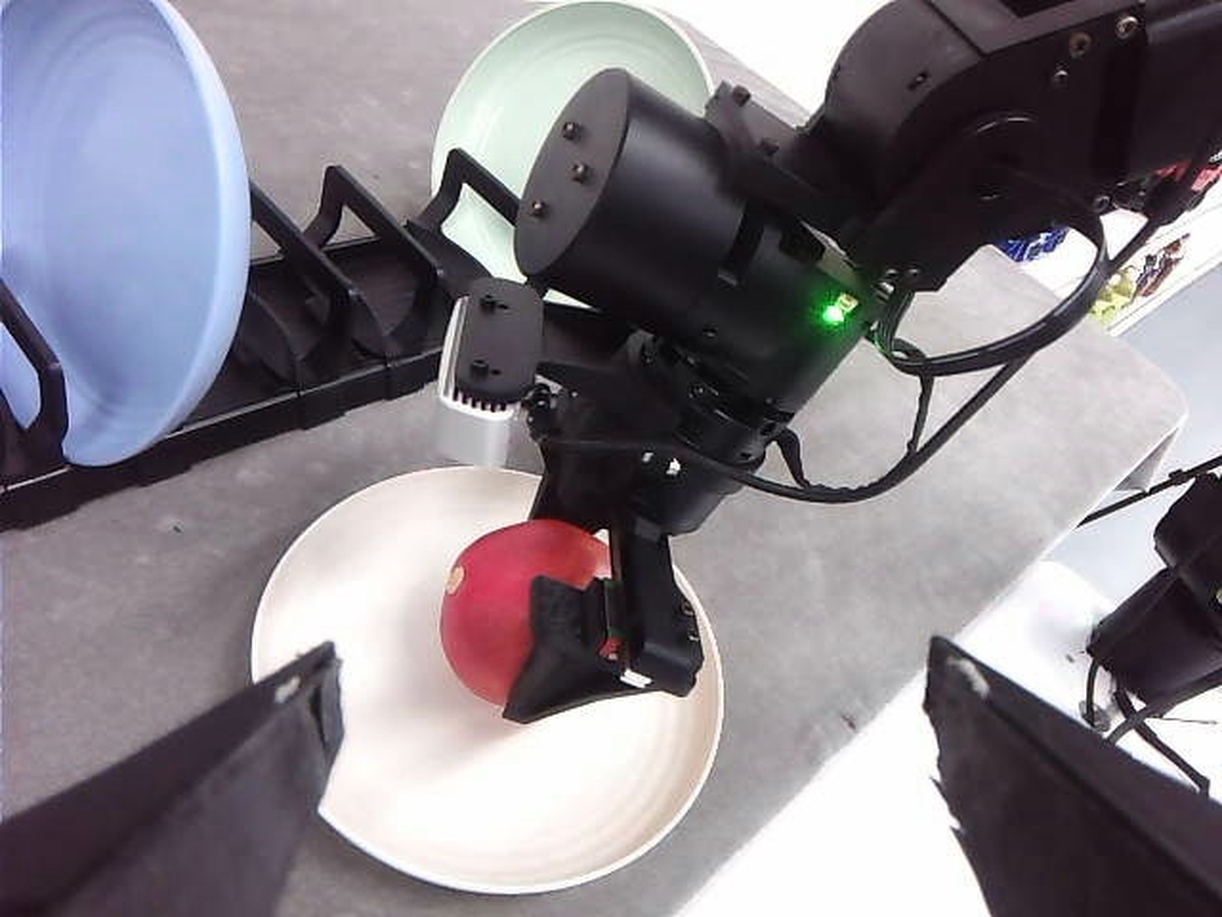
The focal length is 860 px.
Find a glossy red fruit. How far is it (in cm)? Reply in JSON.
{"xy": [485, 610], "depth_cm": 31.1}
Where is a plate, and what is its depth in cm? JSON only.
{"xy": [472, 801], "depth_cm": 34.9}
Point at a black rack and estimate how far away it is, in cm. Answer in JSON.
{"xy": [340, 329], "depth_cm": 44.2}
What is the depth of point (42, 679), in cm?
33.1
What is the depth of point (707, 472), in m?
0.302
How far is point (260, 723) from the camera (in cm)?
9.9
